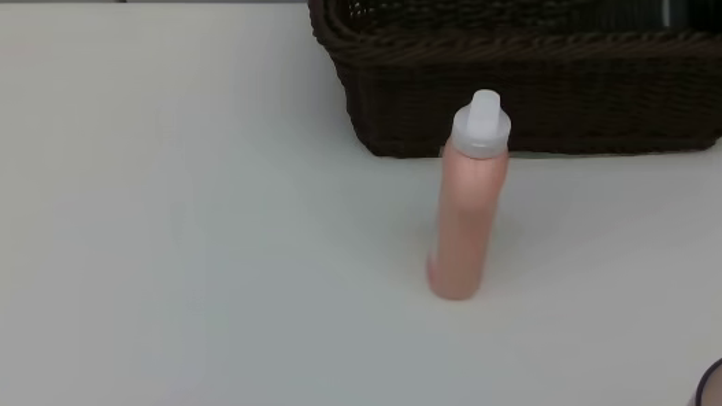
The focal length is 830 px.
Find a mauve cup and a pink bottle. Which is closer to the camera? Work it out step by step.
Mauve cup: pixel (719, 398), depth ≈ 32.2 cm
Pink bottle: pixel (476, 150), depth ≈ 39.2 cm
Compare the depths: 32.2 < 39.2
Closer to the camera: mauve cup
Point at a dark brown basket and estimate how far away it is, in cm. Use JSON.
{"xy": [424, 21], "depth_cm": 62.3}
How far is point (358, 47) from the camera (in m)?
0.46
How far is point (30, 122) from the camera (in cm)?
56.6
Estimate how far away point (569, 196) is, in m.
0.52
